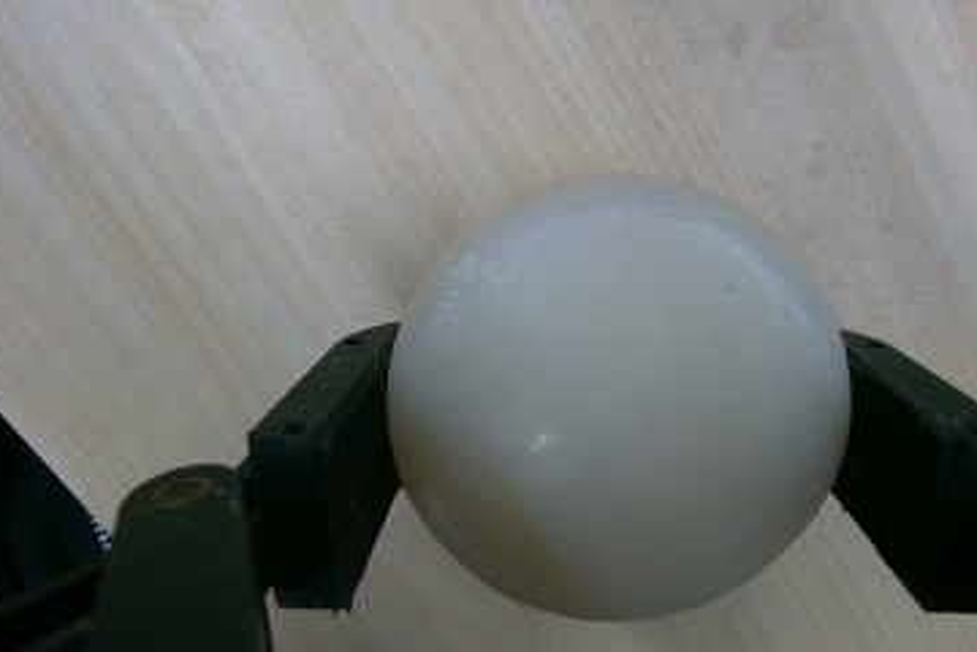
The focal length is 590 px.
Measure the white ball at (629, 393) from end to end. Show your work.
Real size ≈ 6.3 cm
Edge pixels: (430, 526), (808, 274)
Size in pixels = √((808 - 430)² + (526 - 274)²) = 454 px
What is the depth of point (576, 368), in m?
0.074
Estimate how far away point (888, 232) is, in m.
0.122
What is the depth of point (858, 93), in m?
0.116
